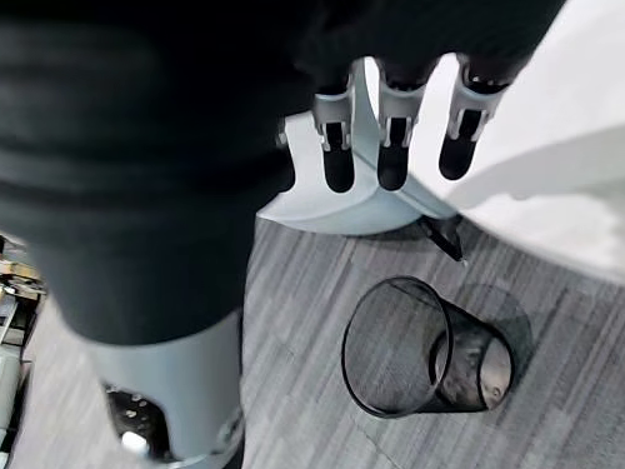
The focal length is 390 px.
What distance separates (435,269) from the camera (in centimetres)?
89.3

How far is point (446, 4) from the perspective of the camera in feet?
0.218

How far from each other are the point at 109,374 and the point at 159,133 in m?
0.047

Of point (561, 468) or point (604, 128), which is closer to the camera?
point (604, 128)

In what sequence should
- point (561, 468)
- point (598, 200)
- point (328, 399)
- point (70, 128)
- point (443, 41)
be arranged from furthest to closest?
point (328, 399), point (561, 468), point (598, 200), point (443, 41), point (70, 128)

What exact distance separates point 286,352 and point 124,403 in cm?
118.1

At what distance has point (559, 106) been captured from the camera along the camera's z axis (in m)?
0.213

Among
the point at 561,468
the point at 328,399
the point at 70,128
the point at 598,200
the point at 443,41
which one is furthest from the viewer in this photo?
the point at 328,399

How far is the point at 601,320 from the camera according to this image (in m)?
0.622

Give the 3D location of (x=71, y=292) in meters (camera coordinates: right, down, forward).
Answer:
(-0.038, 0.009, 0.062)

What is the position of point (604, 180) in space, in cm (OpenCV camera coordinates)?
(14.0, -2.6, 18.9)

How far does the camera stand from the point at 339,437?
0.927 metres

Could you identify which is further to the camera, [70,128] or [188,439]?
[188,439]

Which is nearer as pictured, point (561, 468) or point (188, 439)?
point (188, 439)

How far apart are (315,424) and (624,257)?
0.968 meters

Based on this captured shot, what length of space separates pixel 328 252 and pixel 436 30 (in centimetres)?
115.3

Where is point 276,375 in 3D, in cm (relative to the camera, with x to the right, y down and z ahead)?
(-10.9, 43.9, 119.7)

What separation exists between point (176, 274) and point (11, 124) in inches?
1.13

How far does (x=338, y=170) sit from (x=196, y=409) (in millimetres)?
143

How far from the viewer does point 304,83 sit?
0.067 m

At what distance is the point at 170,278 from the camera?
2.50 inches

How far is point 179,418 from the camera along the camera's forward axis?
0.247ft

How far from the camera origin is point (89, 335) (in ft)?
0.226
